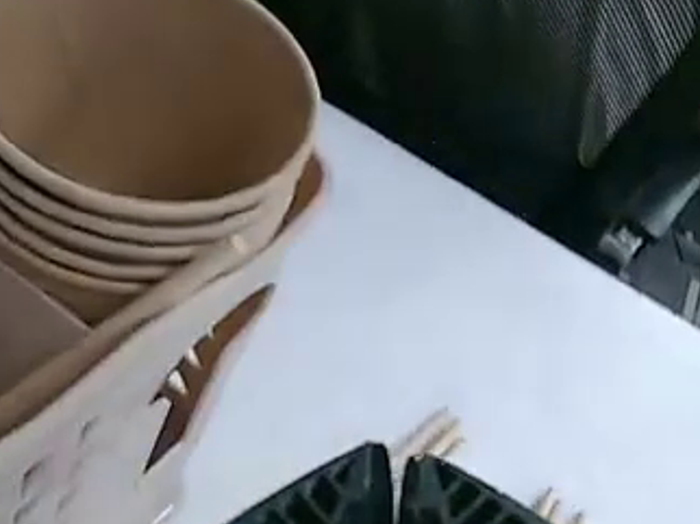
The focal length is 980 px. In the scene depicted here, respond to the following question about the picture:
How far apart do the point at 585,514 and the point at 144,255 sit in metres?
0.27

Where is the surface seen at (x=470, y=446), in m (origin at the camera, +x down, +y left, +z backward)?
(0.079, -0.051, -0.414)

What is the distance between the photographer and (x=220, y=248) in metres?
0.21

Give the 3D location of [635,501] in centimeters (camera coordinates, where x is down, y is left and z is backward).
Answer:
(10.6, -12.7, -42.6)

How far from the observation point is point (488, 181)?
79.9cm

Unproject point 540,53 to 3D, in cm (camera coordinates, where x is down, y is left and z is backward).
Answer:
(-15.0, -13.7, -70.7)

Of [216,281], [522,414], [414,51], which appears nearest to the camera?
[216,281]

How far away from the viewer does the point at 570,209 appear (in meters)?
0.76

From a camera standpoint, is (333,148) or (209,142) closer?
(209,142)

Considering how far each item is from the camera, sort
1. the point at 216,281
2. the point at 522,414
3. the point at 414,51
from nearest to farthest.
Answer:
the point at 216,281 < the point at 522,414 < the point at 414,51

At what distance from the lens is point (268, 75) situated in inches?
9.19

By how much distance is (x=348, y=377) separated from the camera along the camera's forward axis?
41.8 centimetres

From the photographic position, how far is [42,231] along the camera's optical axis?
0.21 metres

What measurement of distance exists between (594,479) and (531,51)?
14.87 inches

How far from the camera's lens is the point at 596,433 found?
1.455ft

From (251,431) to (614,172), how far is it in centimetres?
42.7

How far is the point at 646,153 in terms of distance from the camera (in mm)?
694

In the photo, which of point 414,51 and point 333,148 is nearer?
point 333,148

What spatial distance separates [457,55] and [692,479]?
15.74 inches

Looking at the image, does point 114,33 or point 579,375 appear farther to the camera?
point 579,375

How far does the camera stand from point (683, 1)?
618 millimetres

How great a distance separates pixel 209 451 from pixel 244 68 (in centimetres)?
18.1

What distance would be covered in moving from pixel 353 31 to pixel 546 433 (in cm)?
44.3
